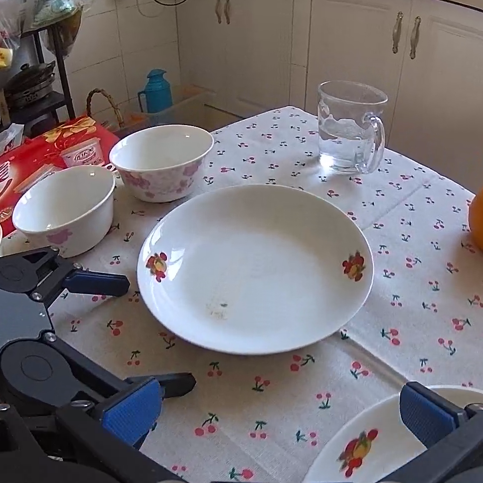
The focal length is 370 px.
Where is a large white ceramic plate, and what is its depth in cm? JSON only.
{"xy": [254, 268], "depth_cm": 31.6}
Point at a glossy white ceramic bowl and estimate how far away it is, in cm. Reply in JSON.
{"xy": [168, 176], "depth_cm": 32.9}
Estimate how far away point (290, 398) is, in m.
0.241
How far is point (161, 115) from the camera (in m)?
1.431
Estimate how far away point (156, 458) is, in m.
0.207
